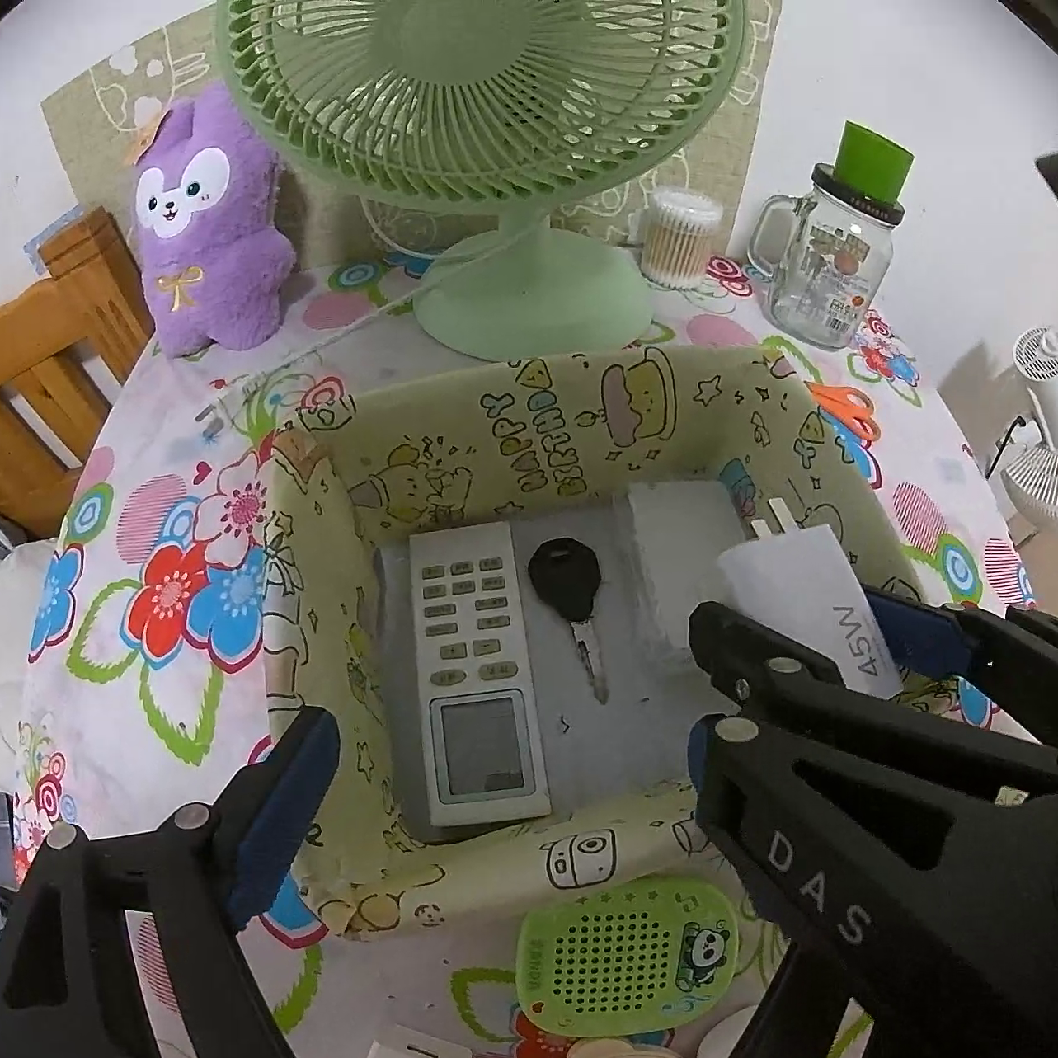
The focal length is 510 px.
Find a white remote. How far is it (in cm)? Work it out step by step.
Location: (473, 668)
Opposite edges: (418, 682), (530, 668)
Span in pixels = sqrt((530 - 418)^2 + (682 - 668)^2) = 113 px
True span: about 4.2 cm
Depth = focal length * true span / span in pixels = 510 * 4.2 / 113 = 19.0 cm
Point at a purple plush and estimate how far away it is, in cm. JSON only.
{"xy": [213, 255], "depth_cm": 25.3}
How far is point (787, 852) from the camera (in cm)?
5.1
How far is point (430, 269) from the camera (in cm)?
32.9
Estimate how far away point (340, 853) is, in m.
0.104
